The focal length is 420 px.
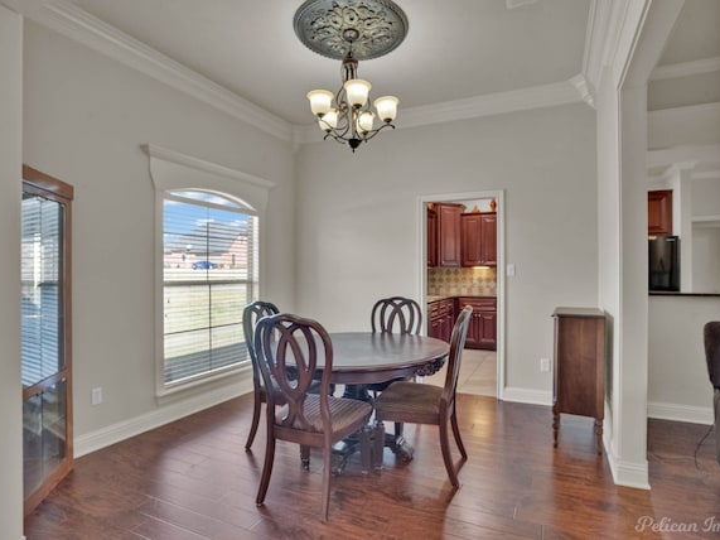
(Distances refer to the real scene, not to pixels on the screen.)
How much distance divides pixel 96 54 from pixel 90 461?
2751 millimetres

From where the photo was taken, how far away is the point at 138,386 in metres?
3.33

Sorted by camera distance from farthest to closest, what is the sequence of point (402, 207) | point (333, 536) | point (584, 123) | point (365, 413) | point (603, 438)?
point (402, 207), point (584, 123), point (603, 438), point (365, 413), point (333, 536)

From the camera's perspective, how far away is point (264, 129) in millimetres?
4629

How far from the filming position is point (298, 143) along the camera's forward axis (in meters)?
5.10

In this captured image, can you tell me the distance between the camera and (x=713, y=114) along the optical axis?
3.28 meters

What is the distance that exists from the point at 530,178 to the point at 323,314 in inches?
106

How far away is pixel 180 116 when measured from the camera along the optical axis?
368 cm

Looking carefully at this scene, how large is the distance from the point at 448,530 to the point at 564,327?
5.46ft

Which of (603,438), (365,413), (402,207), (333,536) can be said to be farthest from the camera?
(402,207)

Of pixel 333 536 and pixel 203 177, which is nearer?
pixel 333 536

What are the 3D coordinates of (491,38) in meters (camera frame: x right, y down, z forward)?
(0.96, -1.68, 3.06)

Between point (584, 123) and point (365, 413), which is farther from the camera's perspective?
point (584, 123)

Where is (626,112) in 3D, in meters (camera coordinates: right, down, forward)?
(1.53, -0.90, 2.39)

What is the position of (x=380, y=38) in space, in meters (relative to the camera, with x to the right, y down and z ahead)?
(0.14, -1.61, 2.96)

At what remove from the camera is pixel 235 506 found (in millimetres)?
2256

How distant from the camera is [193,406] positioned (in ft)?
12.4

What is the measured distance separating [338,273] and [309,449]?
8.10 ft

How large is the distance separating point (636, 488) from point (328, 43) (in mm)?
3401

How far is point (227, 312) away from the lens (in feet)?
13.8

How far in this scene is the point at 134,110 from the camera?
3.29m

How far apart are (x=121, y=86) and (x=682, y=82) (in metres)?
4.13

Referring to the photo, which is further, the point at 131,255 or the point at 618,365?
the point at 131,255
